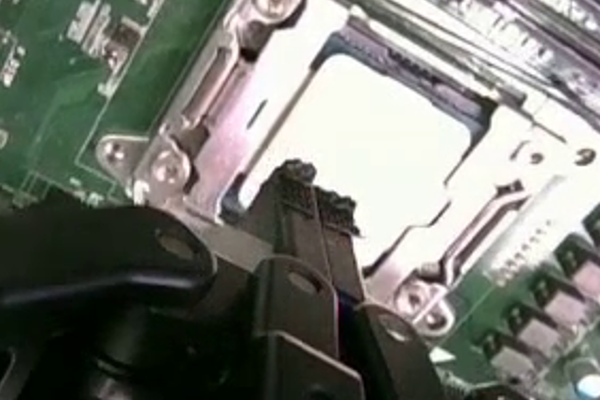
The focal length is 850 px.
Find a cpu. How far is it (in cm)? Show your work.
Pixel: (373, 137)
Edge pixels: (283, 122), (442, 206)
Size in pixels = √((442 − 283)² + (206 − 122)²) = 180 px
Real size ≈ 4.2 cm
Distance from the camera = focal length × real size / size in pixels = 850 × 4.2 / 180 = 19.8 cm
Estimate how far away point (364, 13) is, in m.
0.175
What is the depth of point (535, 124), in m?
0.188
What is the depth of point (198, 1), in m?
0.179
